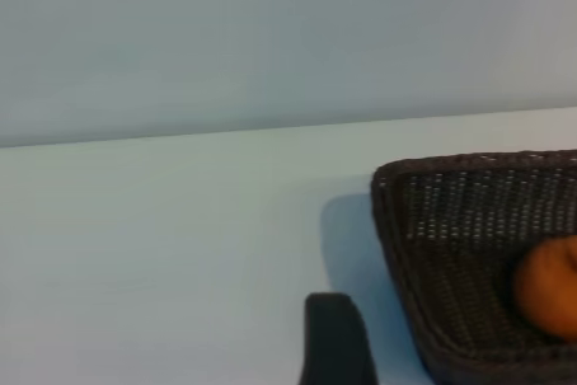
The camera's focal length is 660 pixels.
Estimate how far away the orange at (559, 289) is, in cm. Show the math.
Physical span ≈ 8.7 cm
Edges: (559, 238), (559, 337)
Span in the image = 337 - 238 = 99 px
Depth = focal length × physical span / span in the image = 660 × 8.7 / 99 = 58.0 cm
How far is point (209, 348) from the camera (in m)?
0.549
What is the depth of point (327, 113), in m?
0.832
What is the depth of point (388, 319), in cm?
57.3
